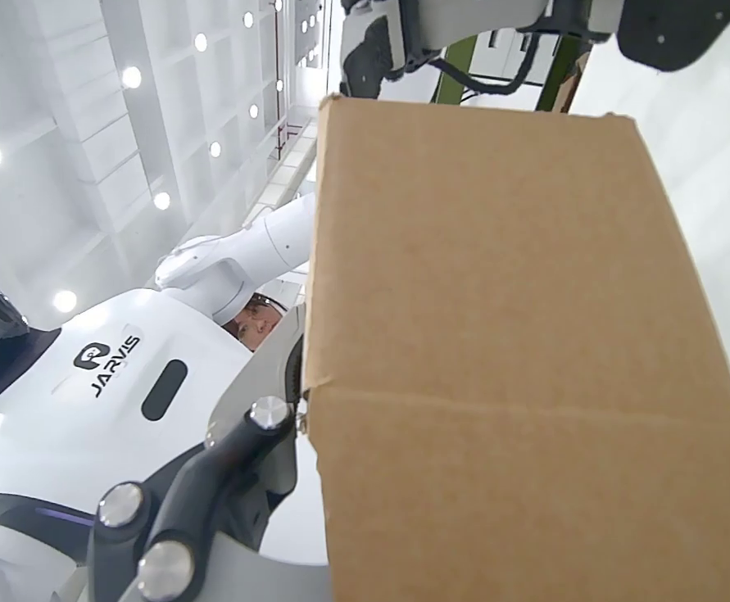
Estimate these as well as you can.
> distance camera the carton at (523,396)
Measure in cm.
6.2 cm.
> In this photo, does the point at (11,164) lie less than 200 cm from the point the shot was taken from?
No
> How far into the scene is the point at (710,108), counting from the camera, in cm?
It's about 30.6 cm away.
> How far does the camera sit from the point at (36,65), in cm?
The point at (36,65) sits about 339.0 cm away.
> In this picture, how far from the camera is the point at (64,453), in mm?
It's 312 mm away.
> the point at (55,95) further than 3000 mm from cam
Yes
